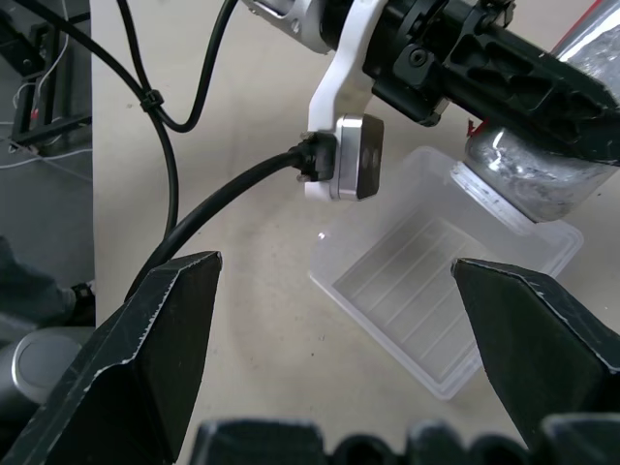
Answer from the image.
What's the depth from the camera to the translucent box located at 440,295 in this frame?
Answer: 23 centimeters
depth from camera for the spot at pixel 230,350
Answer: 24 centimeters
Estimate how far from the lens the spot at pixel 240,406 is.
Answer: 22 centimeters
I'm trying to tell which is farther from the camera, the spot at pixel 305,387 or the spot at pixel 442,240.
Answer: the spot at pixel 442,240
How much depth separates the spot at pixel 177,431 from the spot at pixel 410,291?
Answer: 17 centimeters
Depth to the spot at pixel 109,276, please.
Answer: 28 centimeters
